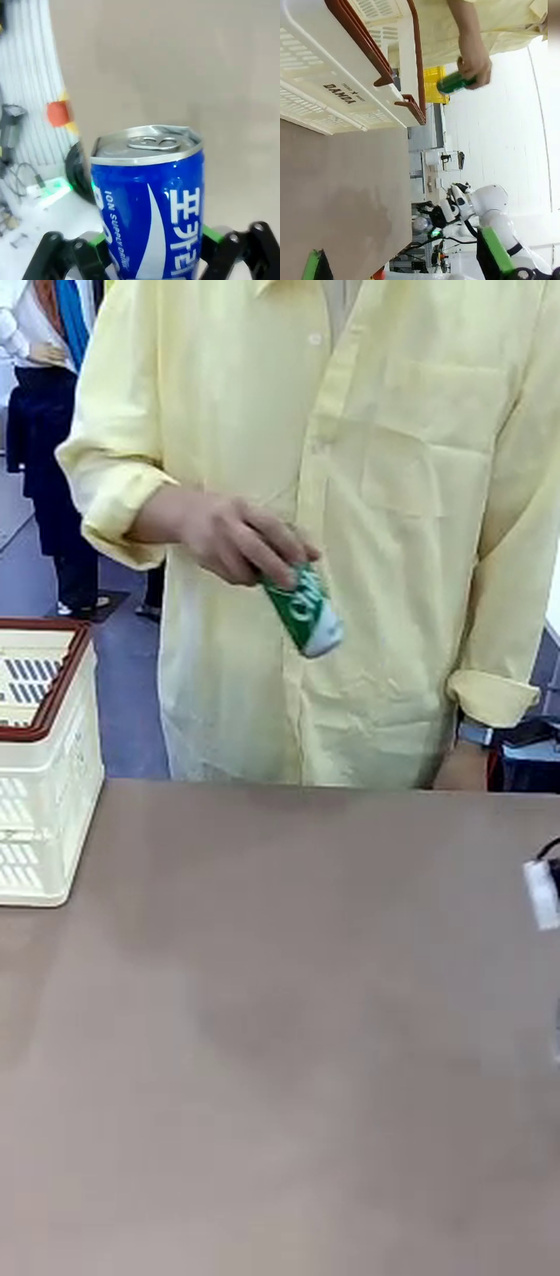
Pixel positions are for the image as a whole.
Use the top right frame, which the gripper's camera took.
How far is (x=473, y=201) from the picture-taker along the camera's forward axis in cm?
93.9

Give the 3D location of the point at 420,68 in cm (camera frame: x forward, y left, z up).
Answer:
(53.7, -0.2, 14.0)

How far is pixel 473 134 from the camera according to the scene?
190.26 inches

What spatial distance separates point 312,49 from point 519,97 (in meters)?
4.894

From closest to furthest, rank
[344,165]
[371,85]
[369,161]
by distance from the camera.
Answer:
[371,85] → [344,165] → [369,161]

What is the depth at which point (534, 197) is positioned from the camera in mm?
4474

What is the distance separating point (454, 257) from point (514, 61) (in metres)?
3.556

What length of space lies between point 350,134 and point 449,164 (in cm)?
247.9

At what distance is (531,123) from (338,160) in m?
4.558

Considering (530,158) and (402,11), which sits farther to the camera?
(530,158)

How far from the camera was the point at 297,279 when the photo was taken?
1.271ft

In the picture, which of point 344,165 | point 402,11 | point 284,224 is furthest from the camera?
point 344,165

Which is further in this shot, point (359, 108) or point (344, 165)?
point (344, 165)

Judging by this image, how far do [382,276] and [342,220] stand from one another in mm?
411

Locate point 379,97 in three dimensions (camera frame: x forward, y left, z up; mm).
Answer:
(350, 51, 54)

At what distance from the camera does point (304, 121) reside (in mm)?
433

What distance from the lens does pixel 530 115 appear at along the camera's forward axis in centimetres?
462.4

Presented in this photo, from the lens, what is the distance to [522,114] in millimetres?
4669

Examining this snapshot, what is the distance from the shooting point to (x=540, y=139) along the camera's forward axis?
4546 millimetres

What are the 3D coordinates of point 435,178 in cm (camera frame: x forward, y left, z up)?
(321.1, -18.6, -44.7)

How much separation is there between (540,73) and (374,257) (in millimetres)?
4761

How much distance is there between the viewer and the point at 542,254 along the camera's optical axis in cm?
428.3

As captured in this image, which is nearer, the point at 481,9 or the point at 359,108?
the point at 359,108
